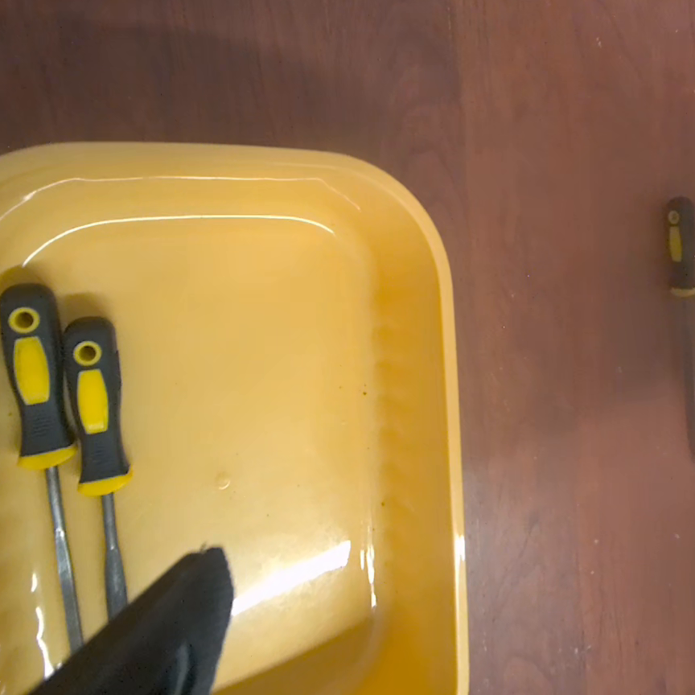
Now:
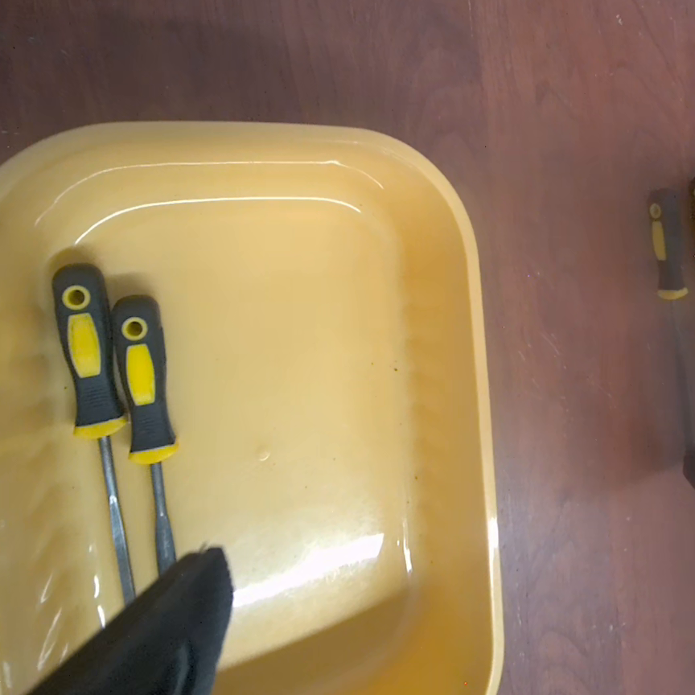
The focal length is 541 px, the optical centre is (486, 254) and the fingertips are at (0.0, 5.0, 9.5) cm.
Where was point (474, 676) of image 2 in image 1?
out of view
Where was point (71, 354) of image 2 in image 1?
[17, 379]
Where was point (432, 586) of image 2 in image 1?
[396, 614]
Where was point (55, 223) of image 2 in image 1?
[3, 240]
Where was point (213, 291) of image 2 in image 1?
[175, 313]
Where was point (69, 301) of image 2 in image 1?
[16, 323]
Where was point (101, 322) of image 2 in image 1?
[51, 346]
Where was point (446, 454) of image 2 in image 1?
[414, 480]
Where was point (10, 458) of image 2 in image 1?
out of view
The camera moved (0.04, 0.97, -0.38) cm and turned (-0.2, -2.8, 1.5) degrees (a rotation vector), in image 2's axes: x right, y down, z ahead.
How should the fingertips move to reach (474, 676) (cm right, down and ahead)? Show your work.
Same point in image 1: out of view, so can't triangulate
Depth by eye ≈ 22.4 cm
Right of the camera ≈ -0.5 cm
Down from the camera ≈ 16.4 cm
Offset = (right, down, depth) - fingertips = (-0.5, 16.4, 22.4) - (0.0, 5.0, 9.5) = (-0.5, 11.4, 12.9) cm
Would the fingertips close on that exact spot? no
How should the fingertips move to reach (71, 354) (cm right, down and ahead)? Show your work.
Same point in image 1: (17, 379)
Lens distortion: small
Without the rotation = (17, 379) rotated by (0.2, 2.8, -1.5) degrees = (65, 384)
Shift in y = 384 - 354 = 30 px
Pixels from centre = 384 - 254 = 130 px
Depth = (focal length × move down - pixels from centre × move ahead) / shift = (541 × 0.97 - 130 × (-0.38)) / 30 = (524.77 - (-49.4)) / 30 = 574.17 / 30 = 19.1 cm
Right of the camera ≈ -14.7 cm
Down from the camera ≈ 3.3 cm
Offset = (right, down, depth) - fingertips = (-14.7, 3.3, 19.1) - (0.0, 5.0, 9.5) = (-14.7, -1.7, 9.6) cm
Would the fingertips close on that exact spot? no
